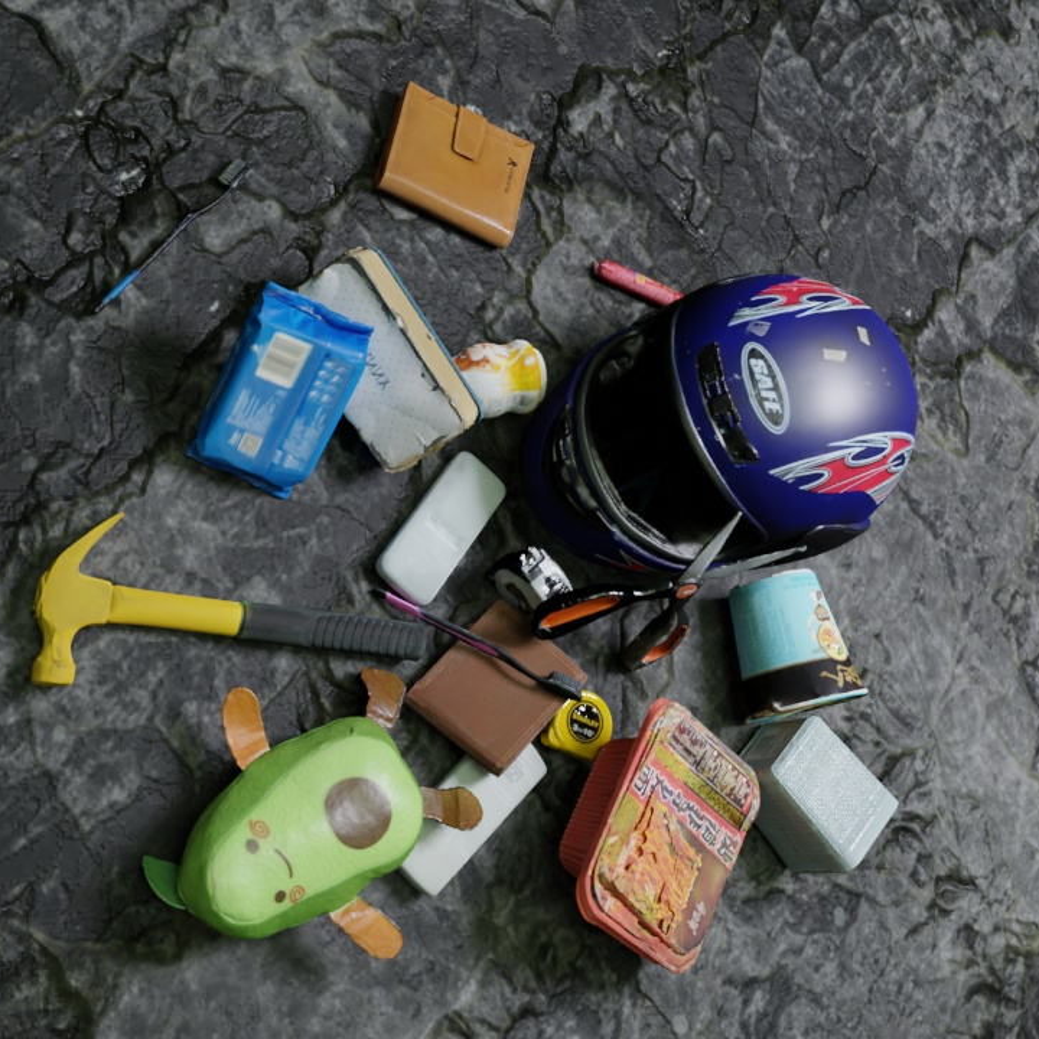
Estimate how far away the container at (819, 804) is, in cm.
116.8
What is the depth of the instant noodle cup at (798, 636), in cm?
118.3
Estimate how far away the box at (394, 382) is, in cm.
105.1
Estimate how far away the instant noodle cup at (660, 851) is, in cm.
107.8
